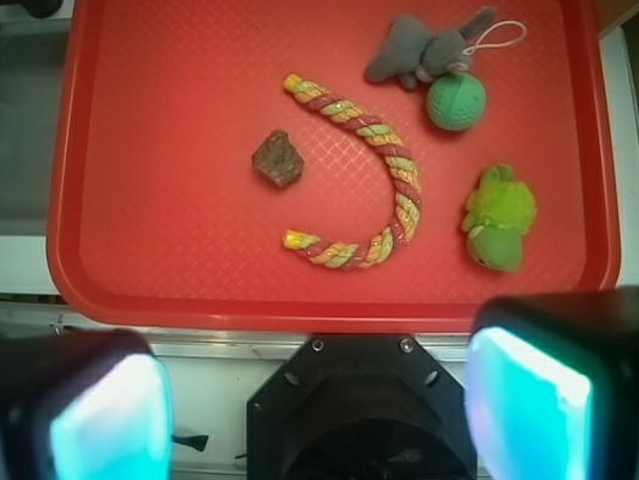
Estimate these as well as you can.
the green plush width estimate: 4.5 cm
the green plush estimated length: 7.0 cm
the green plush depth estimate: 26.9 cm
